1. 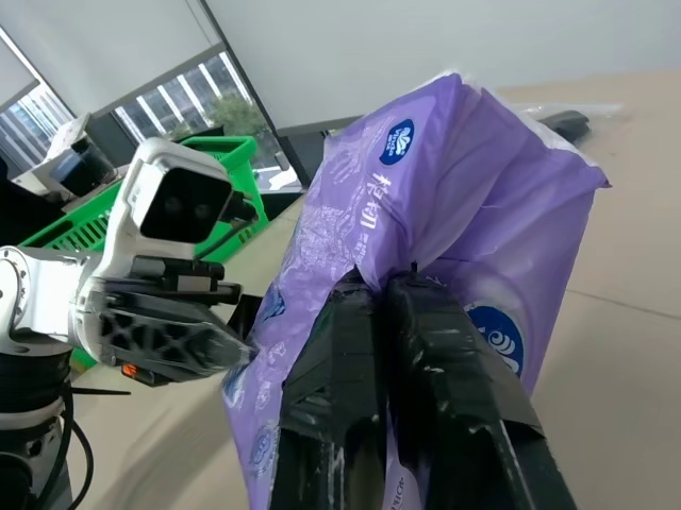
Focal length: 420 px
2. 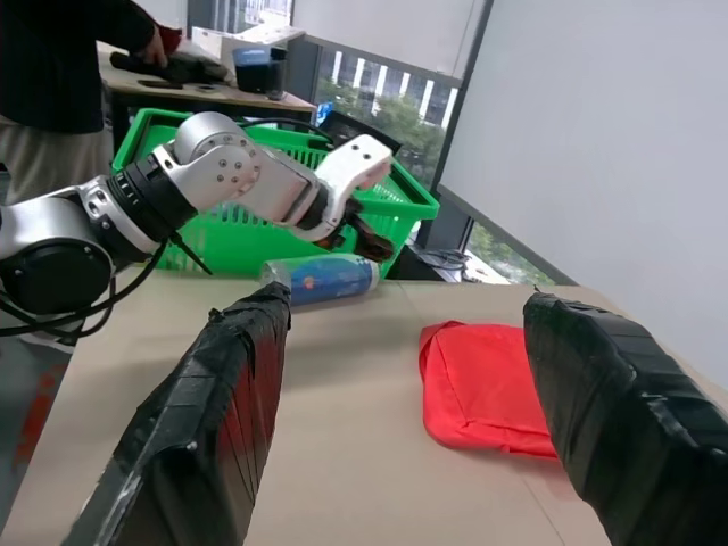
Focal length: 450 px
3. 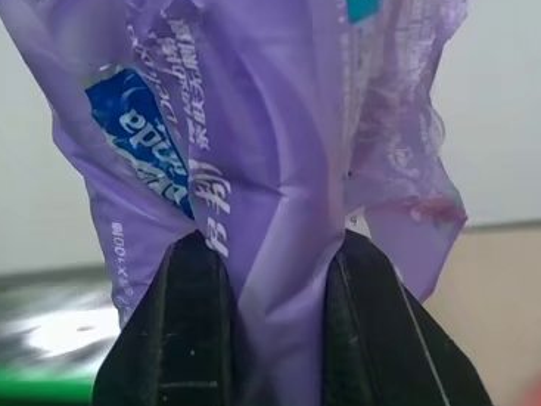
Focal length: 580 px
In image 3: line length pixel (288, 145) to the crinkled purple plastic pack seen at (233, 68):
1.1 centimetres
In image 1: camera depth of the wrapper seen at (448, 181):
10.2 centimetres
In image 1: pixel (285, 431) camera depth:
5.6 centimetres
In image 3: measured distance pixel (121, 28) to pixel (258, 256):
3.4 centimetres
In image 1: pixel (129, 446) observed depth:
39.1 centimetres
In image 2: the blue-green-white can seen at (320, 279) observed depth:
54.2 centimetres
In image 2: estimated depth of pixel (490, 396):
42.3 centimetres
